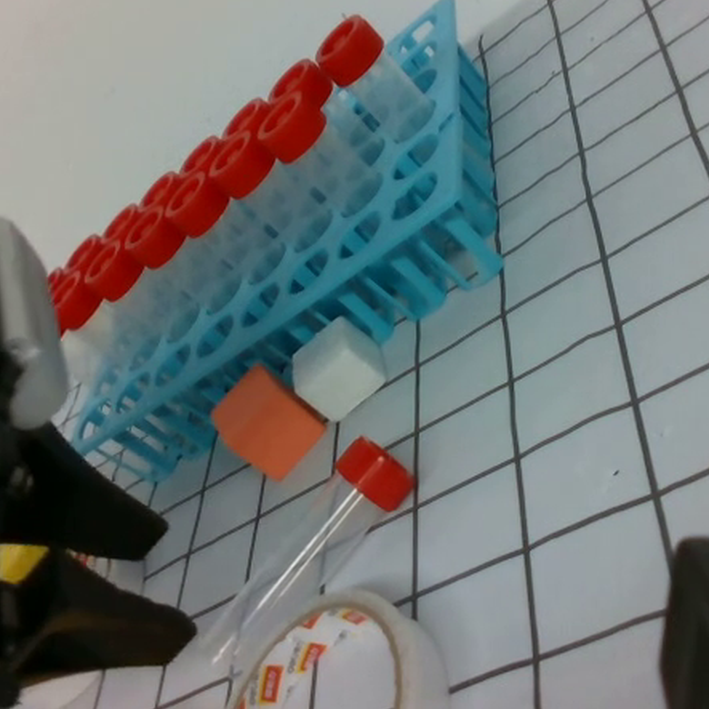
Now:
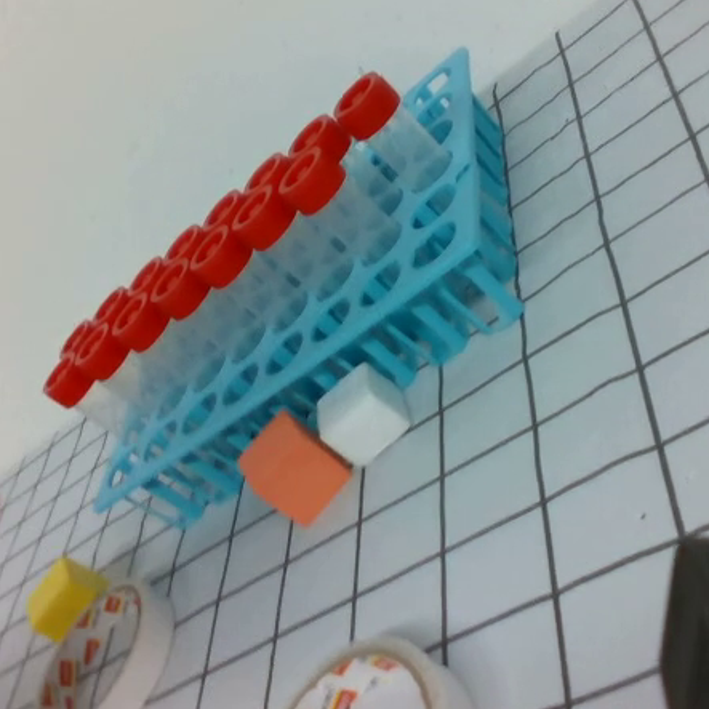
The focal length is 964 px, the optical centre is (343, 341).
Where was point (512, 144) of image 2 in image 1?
[497, 97]
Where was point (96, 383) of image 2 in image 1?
[68, 332]
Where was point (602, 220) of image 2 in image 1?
[585, 174]
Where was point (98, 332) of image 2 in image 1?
[70, 280]
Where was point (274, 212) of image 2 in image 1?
[252, 159]
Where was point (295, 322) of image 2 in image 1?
[271, 274]
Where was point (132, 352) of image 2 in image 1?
[104, 302]
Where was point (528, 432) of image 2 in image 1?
[504, 388]
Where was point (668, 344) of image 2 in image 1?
[647, 301]
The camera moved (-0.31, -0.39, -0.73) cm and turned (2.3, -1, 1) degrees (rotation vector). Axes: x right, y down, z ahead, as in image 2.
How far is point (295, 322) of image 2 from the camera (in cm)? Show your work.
Same point in image 1: (271, 274)
Lens distortion: small
With the camera's turn undone = (271, 274) rotated by (-2.3, 1, -1) degrees = (287, 314)
Disparity in x = 287 - 295 = -8 px, too small to triangulate
Depth by eye ≈ 49.2 cm
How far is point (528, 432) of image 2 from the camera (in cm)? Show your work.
Same point in image 1: (504, 388)
Lens distortion: small
With the camera's turn undone = (504, 388) rotated by (-2.3, 1, -1) degrees = (523, 424)
Disparity in y = 424 - 432 = -8 px, too small to triangulate
Depth by eye ≈ 38.8 cm
